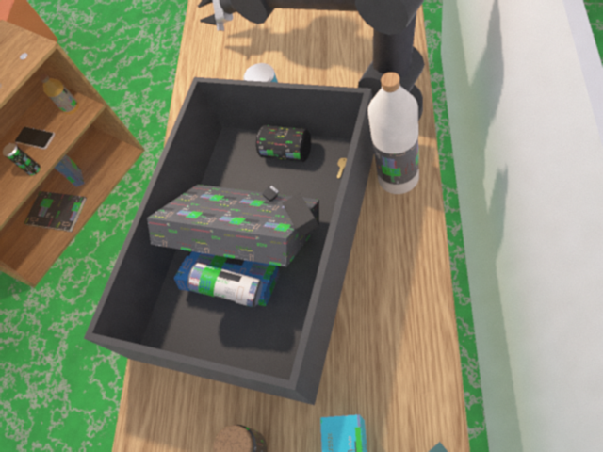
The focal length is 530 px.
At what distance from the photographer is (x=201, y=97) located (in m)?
1.195

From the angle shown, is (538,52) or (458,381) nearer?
(538,52)

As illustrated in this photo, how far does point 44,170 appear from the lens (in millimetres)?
1904

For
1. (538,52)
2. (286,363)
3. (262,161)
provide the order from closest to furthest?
1. (538,52)
2. (286,363)
3. (262,161)

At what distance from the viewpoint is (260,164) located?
1.240m

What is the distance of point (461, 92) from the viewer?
158.3 centimetres

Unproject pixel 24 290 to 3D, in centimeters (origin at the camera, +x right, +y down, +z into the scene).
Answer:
(-109.0, 25.3, 207.9)

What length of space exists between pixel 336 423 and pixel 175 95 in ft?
3.069

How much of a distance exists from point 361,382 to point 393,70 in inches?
24.03

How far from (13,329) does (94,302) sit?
333mm

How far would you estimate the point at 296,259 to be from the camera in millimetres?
1113

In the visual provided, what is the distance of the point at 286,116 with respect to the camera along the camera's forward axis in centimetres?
120.1

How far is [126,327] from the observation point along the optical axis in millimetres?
1045

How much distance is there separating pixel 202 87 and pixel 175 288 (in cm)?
45.0

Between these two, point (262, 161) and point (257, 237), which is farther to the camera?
point (262, 161)

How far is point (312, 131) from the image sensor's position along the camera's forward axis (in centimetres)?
123.0

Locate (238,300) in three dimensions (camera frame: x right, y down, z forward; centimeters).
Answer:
(-11.7, 14.0, 98.6)

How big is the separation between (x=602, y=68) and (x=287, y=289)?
2.308 ft

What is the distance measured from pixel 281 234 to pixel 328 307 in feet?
0.531

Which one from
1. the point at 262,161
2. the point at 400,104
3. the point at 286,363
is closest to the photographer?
the point at 400,104

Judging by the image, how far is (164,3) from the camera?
2679 mm

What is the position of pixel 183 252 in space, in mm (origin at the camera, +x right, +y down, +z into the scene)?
(-263, 60, 1177)

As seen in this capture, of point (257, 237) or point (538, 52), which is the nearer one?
point (538, 52)
